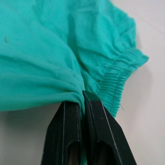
> what depth is the gathered waistband at column 118, row 74 at
Use inches. Use a full sentence.
Judging by eye, the gathered waistband at column 118, row 74 is 4.7 inches from the camera.
> Please tell me the depth of the spot at pixel column 115, row 59 as seen from the camera. Use inches. Use a full sentence.
Looking through the camera, the spot at pixel column 115, row 59 is about 5.1 inches away.
> does the spot at pixel column 86, row 77 exceed 9 inches in distance from the camera
Answer yes or no.
no
